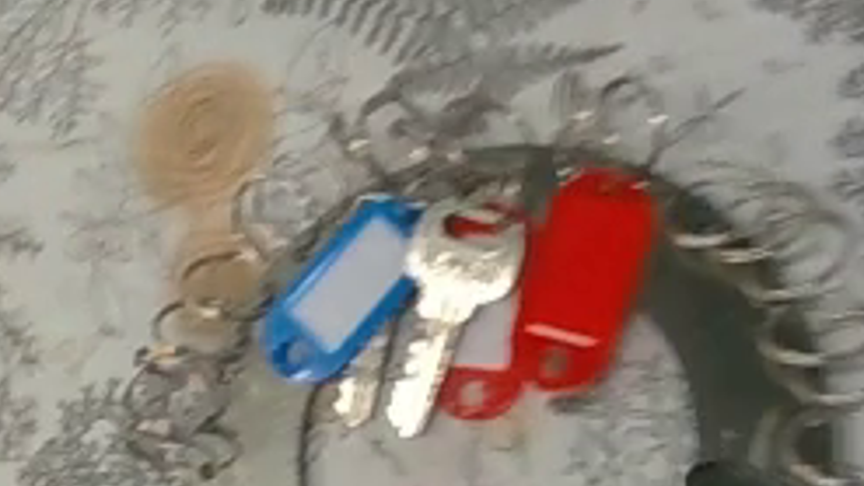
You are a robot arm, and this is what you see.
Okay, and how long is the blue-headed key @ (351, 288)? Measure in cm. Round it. Best guess, 5 centimetres.
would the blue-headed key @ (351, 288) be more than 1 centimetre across Yep
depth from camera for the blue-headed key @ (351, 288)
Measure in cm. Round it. It's about 31 centimetres away.
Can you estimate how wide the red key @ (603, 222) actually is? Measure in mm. It measures about 24 millimetres.
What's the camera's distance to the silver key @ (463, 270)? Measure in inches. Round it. Roughly 12 inches.
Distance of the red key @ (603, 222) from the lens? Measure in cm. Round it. I'd estimate 29 centimetres.
